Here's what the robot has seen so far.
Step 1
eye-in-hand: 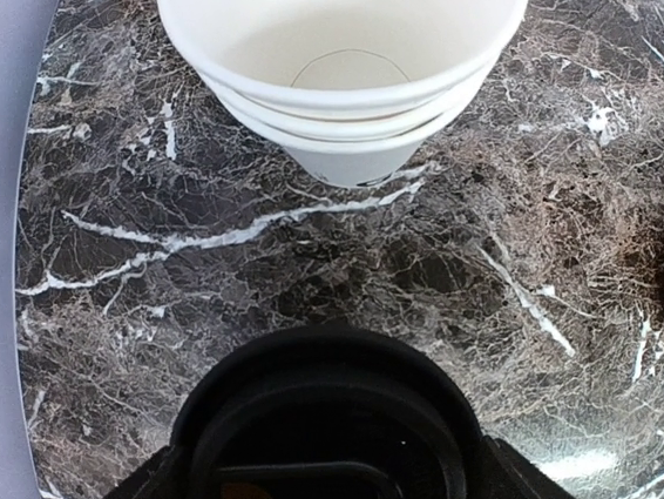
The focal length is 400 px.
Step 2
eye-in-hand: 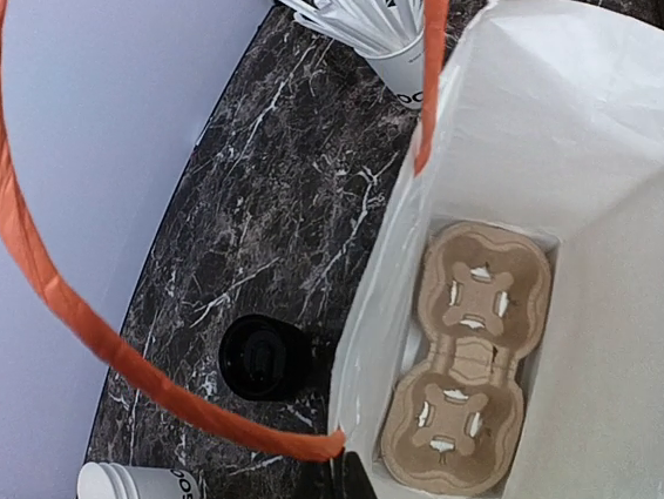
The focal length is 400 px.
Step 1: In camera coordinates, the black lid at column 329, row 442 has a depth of 9.1 cm.
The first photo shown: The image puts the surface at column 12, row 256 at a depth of 23.2 cm.
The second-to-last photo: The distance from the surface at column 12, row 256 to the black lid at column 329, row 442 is 27.8 cm.
